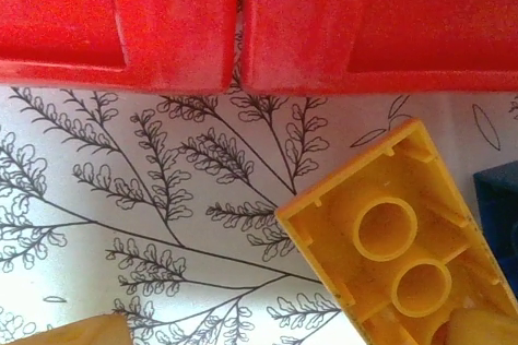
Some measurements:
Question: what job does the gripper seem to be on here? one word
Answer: Picking

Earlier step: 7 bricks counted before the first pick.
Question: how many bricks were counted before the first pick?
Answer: 7 bricks were counted.

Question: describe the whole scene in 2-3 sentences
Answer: A close view looks down on a pale surface printed with dark leafy branches. A yellow toy brick lies on the right showing its hollow underside with round tubes, and part of a dark blue object shows at the right edge. Two red plastic pieces run side by side across the top, and yellow-orange tips poke in at the bottom.

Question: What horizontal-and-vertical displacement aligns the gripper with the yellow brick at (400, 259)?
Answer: Right by 2.3 cm, then up by 1.7 cm

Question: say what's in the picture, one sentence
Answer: A yellow toy brick lies hollow side up on a white surface with a dark leafy branch print, with red plastic along the top and a dark blue object at the right edge.

